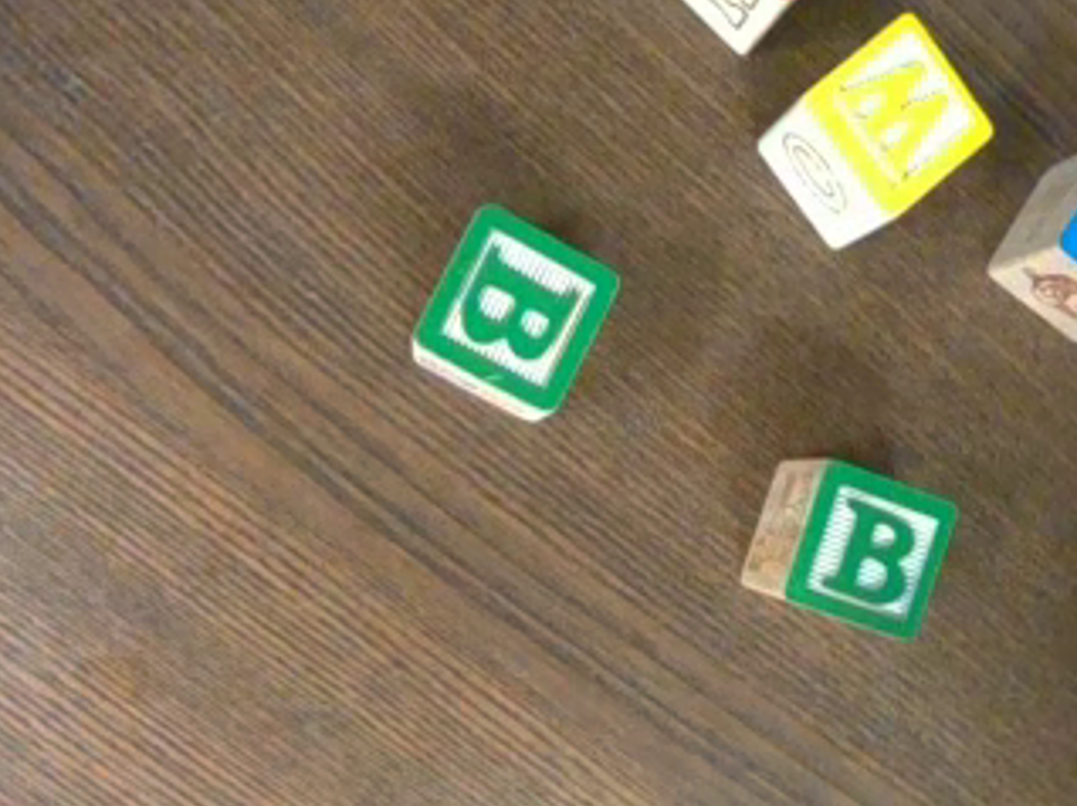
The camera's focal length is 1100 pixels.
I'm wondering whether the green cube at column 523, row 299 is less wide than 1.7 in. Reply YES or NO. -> YES.
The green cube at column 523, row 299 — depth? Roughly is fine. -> 8 in.
